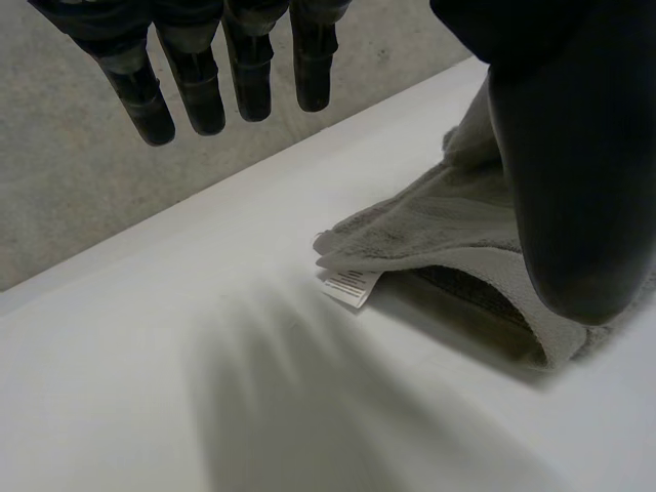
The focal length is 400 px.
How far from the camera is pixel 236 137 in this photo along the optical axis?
0.658m

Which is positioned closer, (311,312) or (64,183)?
(311,312)

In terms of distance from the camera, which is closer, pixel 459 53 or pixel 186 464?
pixel 186 464

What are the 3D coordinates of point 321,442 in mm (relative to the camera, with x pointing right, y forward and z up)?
(-4, 183, -88)

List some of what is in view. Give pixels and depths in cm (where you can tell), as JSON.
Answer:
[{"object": "small white label", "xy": [349, 288], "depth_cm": 26.5}, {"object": "towel", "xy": [441, 220]}]

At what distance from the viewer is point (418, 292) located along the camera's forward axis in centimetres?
24.7

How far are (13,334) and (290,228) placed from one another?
1.026 feet

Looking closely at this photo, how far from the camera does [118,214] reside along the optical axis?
24.19 inches

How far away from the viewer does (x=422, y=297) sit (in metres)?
0.242

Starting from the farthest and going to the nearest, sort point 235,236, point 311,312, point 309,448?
point 235,236 → point 311,312 → point 309,448

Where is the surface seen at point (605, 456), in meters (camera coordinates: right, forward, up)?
(0.099, 0.143, -0.074)

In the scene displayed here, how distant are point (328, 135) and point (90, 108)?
35.0 centimetres

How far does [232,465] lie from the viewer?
190 mm

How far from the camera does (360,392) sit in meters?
0.199

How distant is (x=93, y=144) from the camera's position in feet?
1.880

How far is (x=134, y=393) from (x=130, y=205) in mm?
432

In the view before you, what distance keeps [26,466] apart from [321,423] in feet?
0.623

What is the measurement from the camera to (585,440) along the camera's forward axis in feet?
0.490
